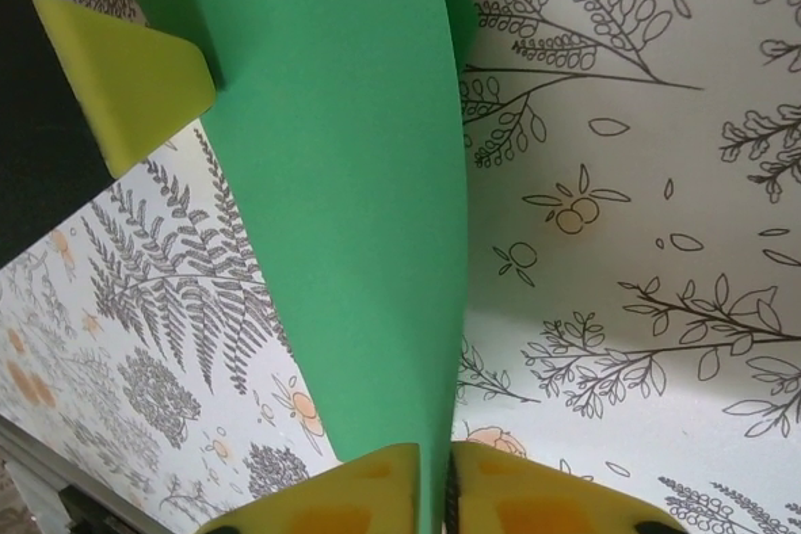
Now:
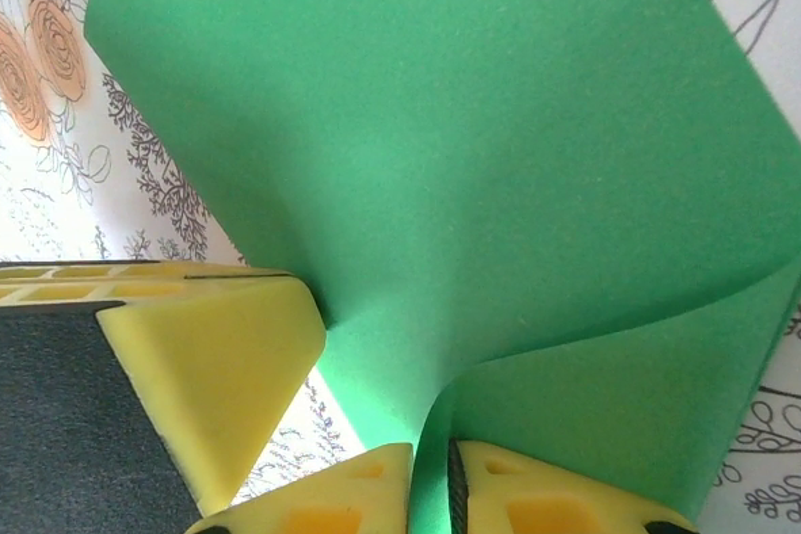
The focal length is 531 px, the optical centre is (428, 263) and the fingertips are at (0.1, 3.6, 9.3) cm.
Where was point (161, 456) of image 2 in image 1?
[77, 115]
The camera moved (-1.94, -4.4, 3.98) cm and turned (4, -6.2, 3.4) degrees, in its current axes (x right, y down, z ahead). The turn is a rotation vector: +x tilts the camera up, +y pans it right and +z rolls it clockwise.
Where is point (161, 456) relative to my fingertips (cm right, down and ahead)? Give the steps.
Match in image 1: (77, 115)
Lens distortion: small
With the camera's turn undone = (77, 115) rotated by (-4, 6.2, -3.4) degrees = (152, 180)
Disparity in y = 180 - 456 = -276 px
Pixels from centre = 180 - 263 = -83 px
Depth = (focal length · move down - pixels from centre · move ahead) / disparity = (531 · (-4.4) - (-83) · 3.98) / (-276) = (-2336.4 - (-330.34)) / (-276) = -2006.06 / (-276) = 7.3 cm
Right of the camera = (x - centre x) · depth / focal length = (161 - 428) · 7.3 / 531 = -3.7 cm
Down from the camera = (y - centre y) · depth / focal length = (456 - 263) · 7.3 / 531 = 2.7 cm
Offset = (right, down, depth) - fingertips = (-3.7, 2.7, 7.3) - (0.1, 3.6, 9.3) = (-3.8, -0.9, -2.0) cm
Is that point where the fingertips would close? maybe
